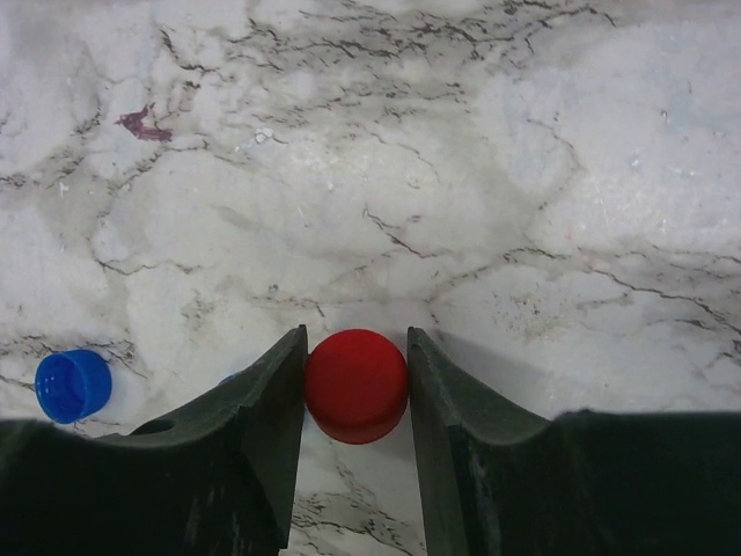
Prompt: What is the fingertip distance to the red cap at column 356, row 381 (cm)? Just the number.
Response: 2.9

